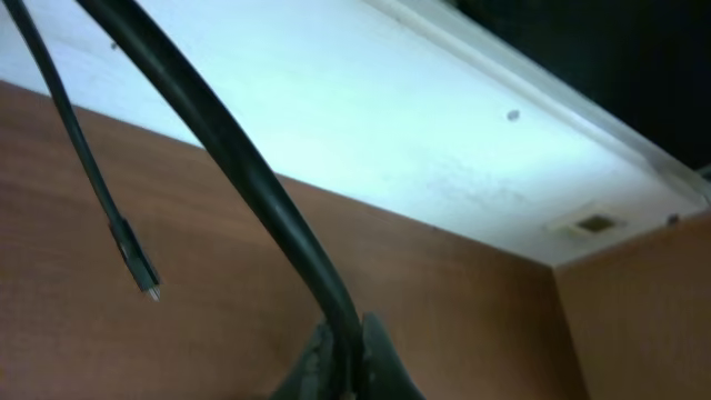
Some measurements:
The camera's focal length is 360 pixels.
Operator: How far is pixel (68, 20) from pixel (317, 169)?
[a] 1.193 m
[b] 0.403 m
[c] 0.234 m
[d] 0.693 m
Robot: b
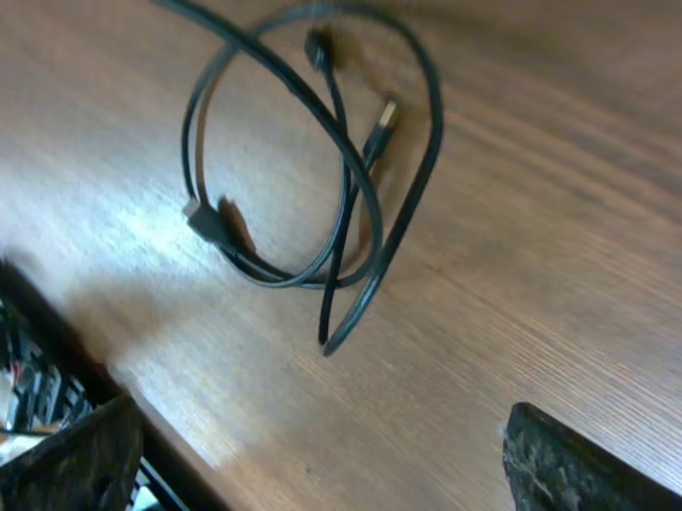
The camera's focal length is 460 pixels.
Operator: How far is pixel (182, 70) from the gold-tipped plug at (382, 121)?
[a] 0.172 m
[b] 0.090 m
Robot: a
